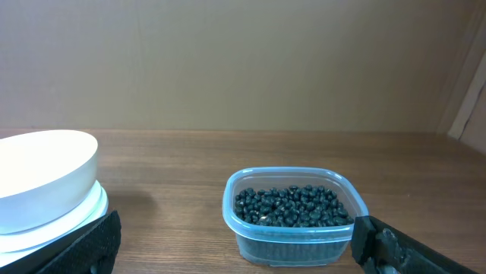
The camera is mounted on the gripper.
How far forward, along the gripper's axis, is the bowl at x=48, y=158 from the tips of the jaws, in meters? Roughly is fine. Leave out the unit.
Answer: 0.25
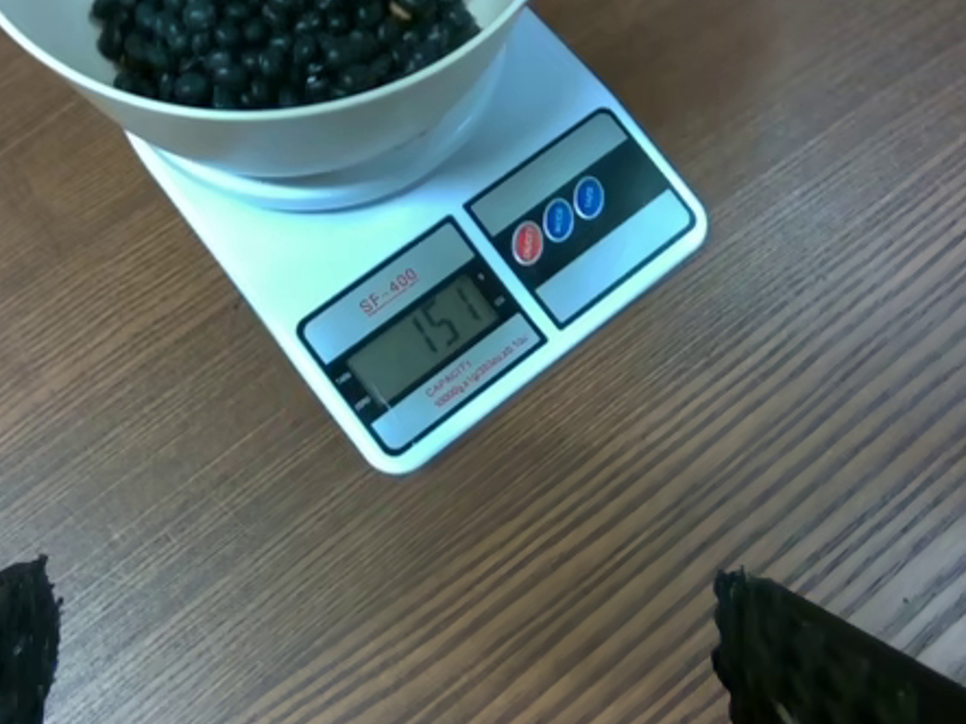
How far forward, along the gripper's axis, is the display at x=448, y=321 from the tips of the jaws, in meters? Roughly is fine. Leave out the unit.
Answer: 0.15
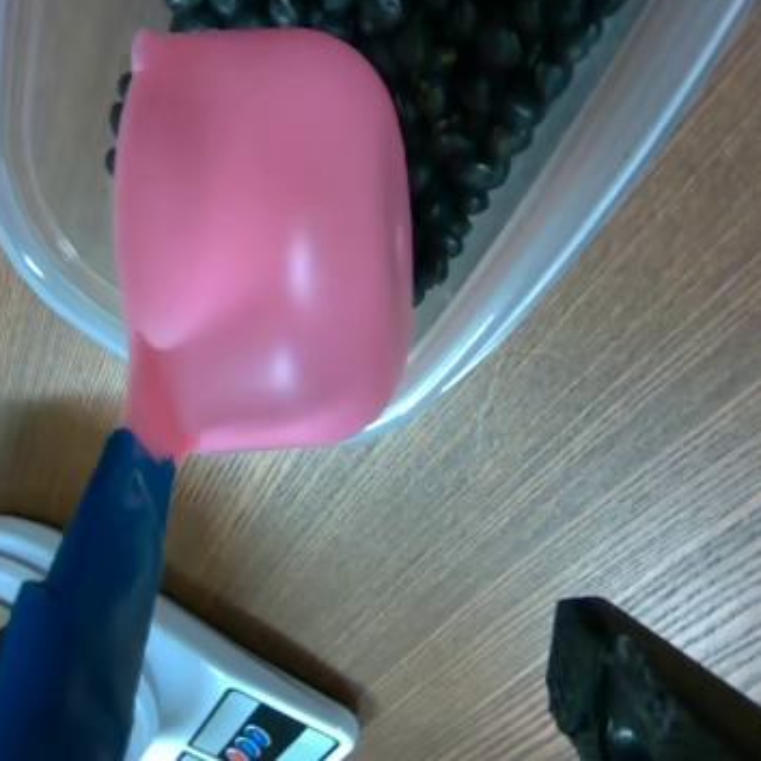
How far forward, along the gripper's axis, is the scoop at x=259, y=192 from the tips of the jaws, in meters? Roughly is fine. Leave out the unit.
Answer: 0.03
